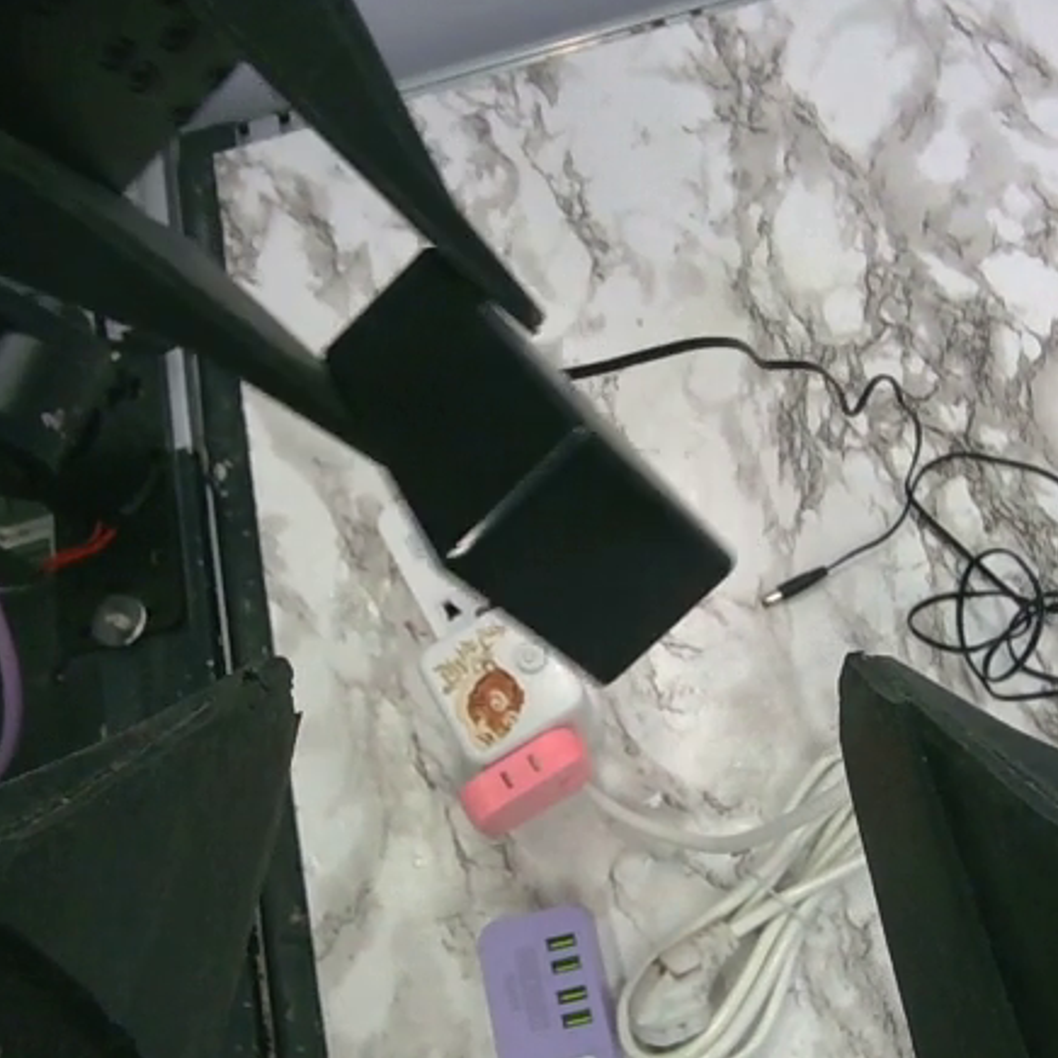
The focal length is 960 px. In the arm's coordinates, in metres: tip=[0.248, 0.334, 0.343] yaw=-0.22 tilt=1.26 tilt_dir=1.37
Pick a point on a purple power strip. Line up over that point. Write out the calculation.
Purple power strip: pixel (544, 979)
Going straight down, the gripper lands at: (572, 679)
Error right in the image ≈ -0.049 m
Error up in the image ≈ -0.053 m
Image right, in the arm's axes = (cos(yaw), sin(yaw)) = (cos(-0.22), sin(-0.22)) = (0.976, -0.218)
Image up, in the arm's axes = (-sin(yaw), cos(yaw)) = (0.218, 0.976)
Move = error right × image right + error up × image up = -0.049 × (0.976, -0.218) + (-0.053) × (0.218, 0.976) = (-0.059, -0.041) m
Goal = tip + move = (0.248, 0.334) + (-0.059, -0.041) = (0.189, 0.293) m
Distance to move = √((-0.059)² + (-0.041)²) = 0.072 m
Lined up before the move (within 0.02 m)? 0.072 ≥ 0.02, so no
